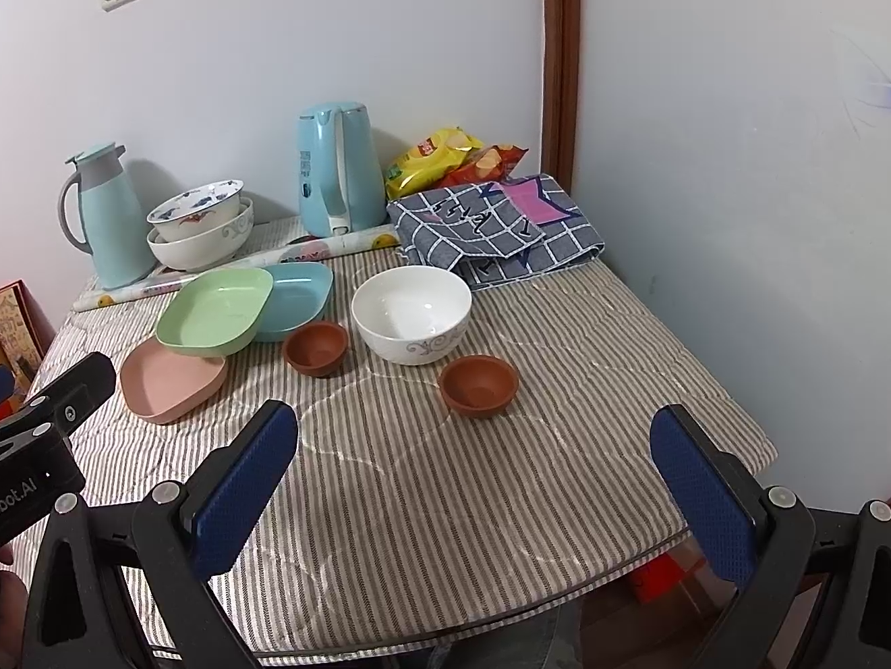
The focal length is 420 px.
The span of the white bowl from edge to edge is one hundred twenty-three millimetres.
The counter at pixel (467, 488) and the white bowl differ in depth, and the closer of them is the counter.
